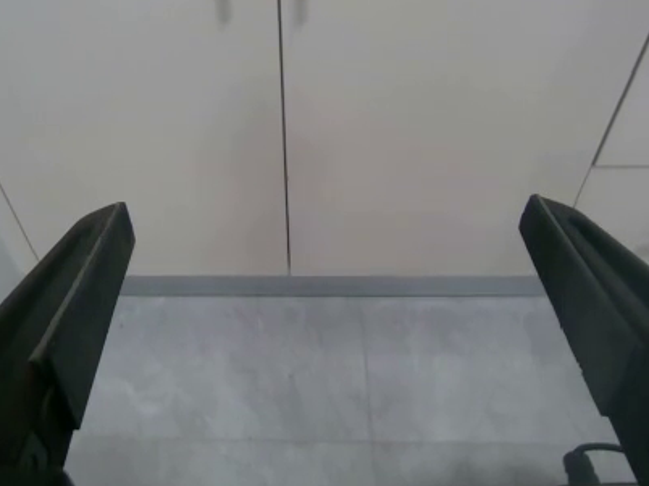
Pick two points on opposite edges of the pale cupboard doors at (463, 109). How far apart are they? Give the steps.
Real size ~ 40.8 cm
Opposite edges: (288, 109), (614, 109)
Apparent size = 614 - 288 = 326 px
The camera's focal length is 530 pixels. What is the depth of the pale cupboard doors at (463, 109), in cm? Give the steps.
Depth = focal length * real size / apparent size = 530 * 40.8 / 326 = 66.3 cm
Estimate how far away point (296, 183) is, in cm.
74.0
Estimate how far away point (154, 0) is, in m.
0.561
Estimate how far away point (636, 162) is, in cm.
70.8
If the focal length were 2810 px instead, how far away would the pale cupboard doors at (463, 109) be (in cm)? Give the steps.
Depth = focal length * real size / apparent size = 2810 * 40.8 / 326 = 351.7 cm
